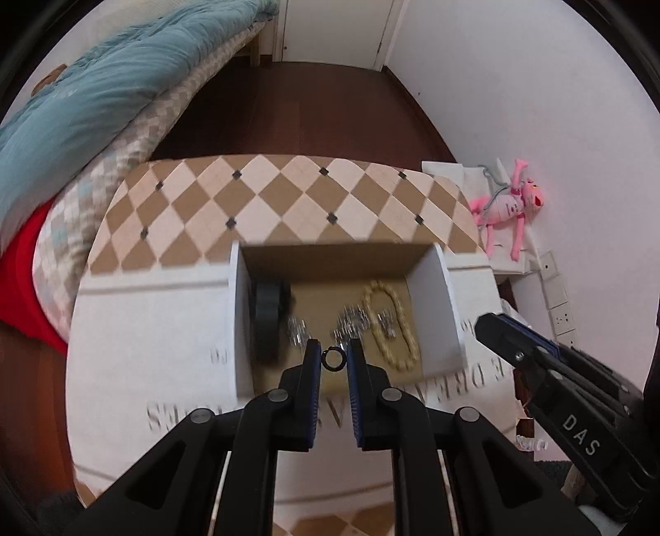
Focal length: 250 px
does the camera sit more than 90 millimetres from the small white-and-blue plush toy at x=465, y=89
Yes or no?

not in view

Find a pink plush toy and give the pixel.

x=509, y=205

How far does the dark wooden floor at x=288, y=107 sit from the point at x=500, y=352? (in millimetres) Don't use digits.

one thousand four hundred sixty-seven millimetres

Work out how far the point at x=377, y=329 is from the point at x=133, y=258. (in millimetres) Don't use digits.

two hundred ninety-seven millimetres

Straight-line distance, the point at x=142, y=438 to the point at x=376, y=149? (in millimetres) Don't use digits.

one thousand two hundred eighty-three millimetres

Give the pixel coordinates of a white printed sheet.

x=144, y=330

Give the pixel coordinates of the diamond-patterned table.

x=264, y=193

